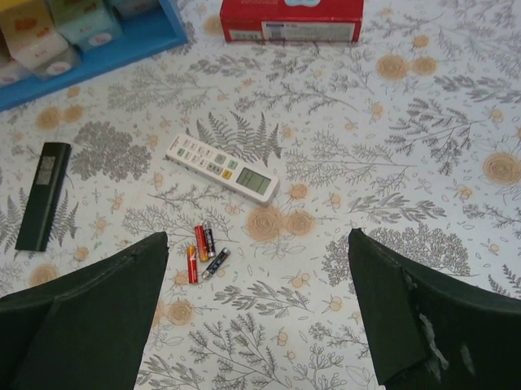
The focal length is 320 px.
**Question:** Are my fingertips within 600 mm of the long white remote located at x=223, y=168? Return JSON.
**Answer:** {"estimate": true}

